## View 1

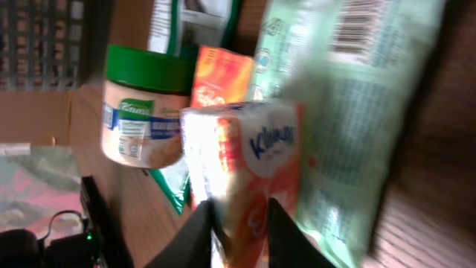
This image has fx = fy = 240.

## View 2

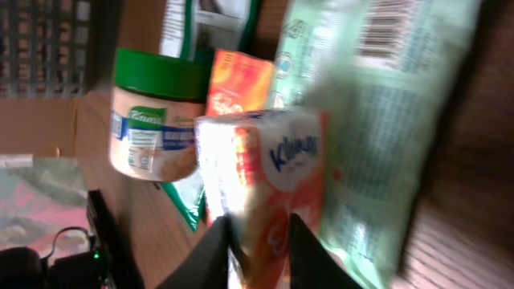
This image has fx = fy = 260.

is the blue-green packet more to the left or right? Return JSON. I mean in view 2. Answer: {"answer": "right"}
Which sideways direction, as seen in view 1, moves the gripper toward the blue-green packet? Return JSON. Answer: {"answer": "right"}
